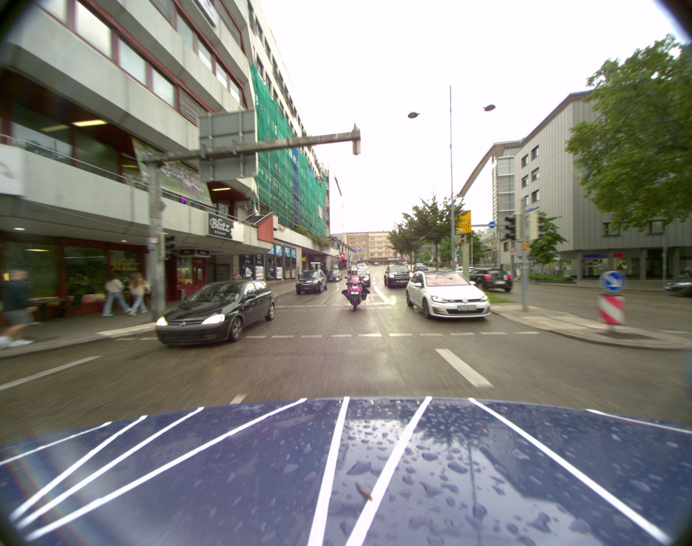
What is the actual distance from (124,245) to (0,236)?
3.34 meters

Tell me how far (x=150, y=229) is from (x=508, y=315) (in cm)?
1184

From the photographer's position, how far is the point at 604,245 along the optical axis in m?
27.0

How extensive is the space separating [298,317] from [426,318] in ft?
15.3

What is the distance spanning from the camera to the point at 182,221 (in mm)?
10209

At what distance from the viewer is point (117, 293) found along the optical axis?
371 inches

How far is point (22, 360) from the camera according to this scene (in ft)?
17.2

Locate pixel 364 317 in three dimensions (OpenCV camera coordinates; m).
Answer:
(0.60, 1.47, 8.46)

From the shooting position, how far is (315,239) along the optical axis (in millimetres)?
37327

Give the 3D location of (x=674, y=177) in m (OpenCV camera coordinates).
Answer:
(26.63, -8.00, 19.80)

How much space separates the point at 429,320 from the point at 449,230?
35.6 feet

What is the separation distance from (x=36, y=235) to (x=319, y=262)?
39787mm

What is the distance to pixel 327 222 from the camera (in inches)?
2472

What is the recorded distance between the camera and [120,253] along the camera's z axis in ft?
36.6

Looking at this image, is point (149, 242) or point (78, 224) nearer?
point (78, 224)

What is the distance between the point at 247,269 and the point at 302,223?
16361 mm

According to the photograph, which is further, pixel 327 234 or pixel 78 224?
pixel 327 234

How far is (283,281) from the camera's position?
26809mm

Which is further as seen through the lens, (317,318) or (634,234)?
(634,234)

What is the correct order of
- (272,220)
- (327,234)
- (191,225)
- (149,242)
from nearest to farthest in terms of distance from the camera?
(149,242)
(191,225)
(272,220)
(327,234)

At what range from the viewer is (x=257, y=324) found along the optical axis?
23.0 ft

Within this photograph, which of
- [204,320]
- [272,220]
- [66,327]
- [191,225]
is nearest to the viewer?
[204,320]

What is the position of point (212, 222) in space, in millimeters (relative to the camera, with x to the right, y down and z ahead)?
(-6706, -2670, 12126)
